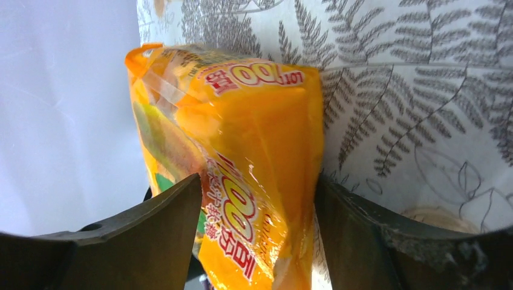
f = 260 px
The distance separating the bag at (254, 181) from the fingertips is 3.7 centimetres.
